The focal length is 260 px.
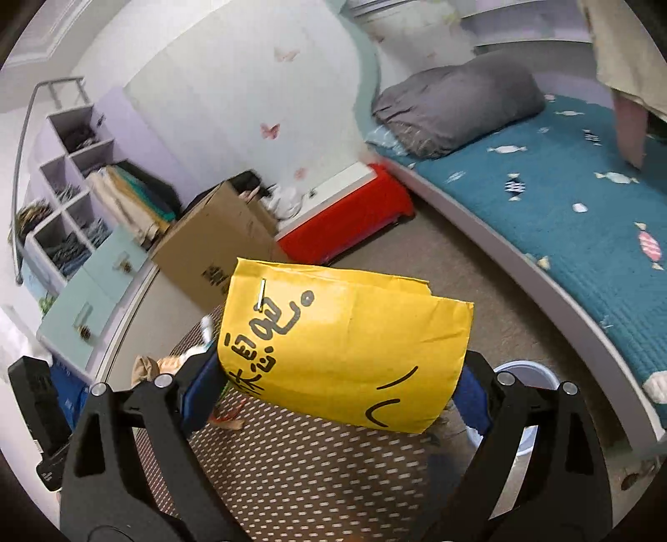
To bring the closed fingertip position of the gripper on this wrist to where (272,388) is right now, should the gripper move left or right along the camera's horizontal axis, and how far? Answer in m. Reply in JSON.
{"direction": "left", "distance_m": 0.025}

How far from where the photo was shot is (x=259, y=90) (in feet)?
4.229

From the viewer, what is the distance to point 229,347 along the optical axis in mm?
86

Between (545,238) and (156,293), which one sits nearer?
(545,238)

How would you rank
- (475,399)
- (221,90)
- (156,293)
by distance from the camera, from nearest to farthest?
(475,399), (156,293), (221,90)

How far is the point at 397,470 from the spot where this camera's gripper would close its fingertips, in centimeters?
14.2

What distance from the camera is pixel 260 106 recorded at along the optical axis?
4.422 ft

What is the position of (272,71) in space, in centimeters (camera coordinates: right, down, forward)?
(-38.5, -113.1, 123.4)

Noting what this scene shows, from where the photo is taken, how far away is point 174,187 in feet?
4.613

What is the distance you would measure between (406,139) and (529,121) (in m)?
0.684

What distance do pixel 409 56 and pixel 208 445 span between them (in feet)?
6.570

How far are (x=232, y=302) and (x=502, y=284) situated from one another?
3.643 feet

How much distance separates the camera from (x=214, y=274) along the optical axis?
1.096 metres

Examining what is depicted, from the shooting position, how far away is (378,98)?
1369 mm

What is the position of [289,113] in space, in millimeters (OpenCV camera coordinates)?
(-287, -893, 1407)

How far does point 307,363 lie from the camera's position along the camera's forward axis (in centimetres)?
8.1

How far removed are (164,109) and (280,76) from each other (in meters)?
0.797

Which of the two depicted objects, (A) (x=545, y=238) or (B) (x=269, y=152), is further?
(B) (x=269, y=152)

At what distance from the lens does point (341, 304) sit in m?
0.083

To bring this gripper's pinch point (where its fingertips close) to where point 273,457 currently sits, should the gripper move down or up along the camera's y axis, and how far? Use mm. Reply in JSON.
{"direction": "down", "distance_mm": 174}

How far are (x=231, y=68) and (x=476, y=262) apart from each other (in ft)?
5.771

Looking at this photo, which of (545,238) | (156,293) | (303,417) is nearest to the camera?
(303,417)

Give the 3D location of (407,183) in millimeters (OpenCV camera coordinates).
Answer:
(386, -398, 1312)

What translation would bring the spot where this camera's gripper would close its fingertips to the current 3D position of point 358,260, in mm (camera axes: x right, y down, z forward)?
(139, -16, 1424)

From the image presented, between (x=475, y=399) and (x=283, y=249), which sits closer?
(x=475, y=399)

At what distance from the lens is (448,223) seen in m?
1.357

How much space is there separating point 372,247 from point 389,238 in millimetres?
120
